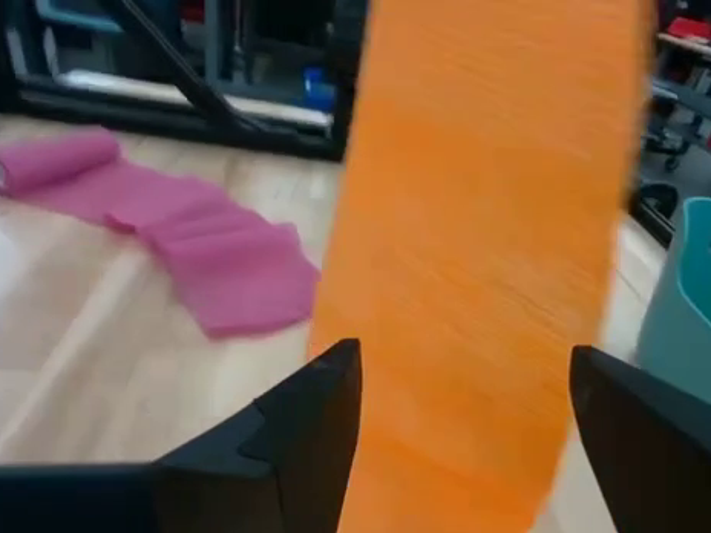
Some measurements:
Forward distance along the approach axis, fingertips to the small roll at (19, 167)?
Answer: 282 mm
